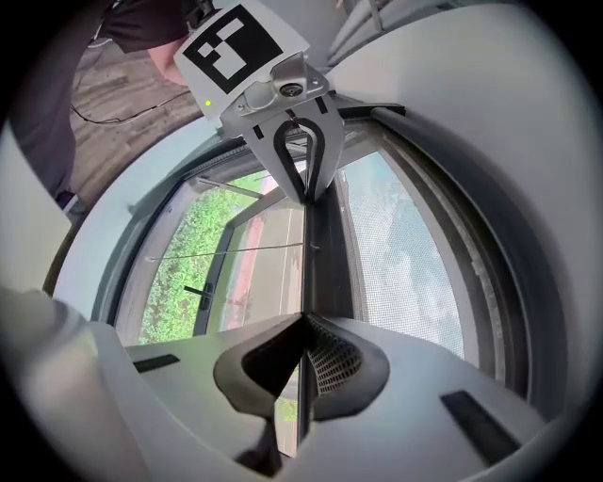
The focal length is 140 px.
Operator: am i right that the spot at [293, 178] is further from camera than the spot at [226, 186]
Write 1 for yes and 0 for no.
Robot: 0
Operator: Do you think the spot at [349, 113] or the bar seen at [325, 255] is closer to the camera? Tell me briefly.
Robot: Closer: the bar seen at [325, 255]
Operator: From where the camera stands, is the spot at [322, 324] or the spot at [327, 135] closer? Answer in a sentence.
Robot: I'd say the spot at [322, 324].
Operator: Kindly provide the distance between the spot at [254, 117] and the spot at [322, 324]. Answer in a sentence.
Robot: The distance is about 177 millimeters.
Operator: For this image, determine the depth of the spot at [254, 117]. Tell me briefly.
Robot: Approximately 100 millimeters.
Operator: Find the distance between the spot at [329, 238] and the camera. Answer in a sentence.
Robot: It's 134 millimeters away.
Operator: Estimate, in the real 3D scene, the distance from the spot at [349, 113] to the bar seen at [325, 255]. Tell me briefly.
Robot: 435 millimeters or so.
